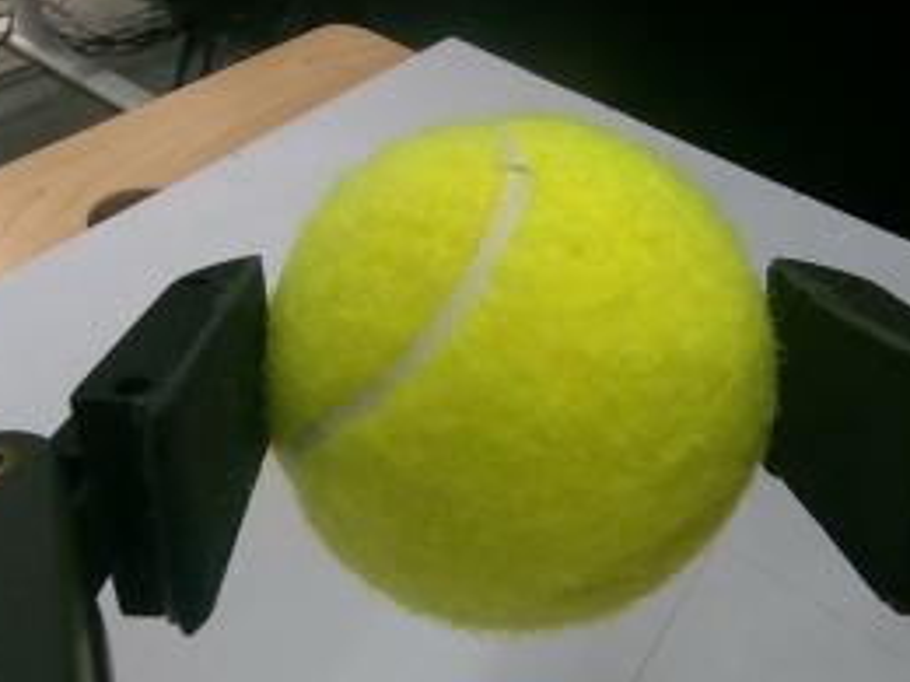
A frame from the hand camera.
- To pick up the tennis ball, how wide is it across?
(A) 0.033 m
(B) 0.132 m
(C) 0.017 m
(D) 0.066 m
- (D) 0.066 m
- Depth to the tennis ball, please.
(A) 0.050 m
(B) 0.030 m
(C) 0.082 m
- (C) 0.082 m
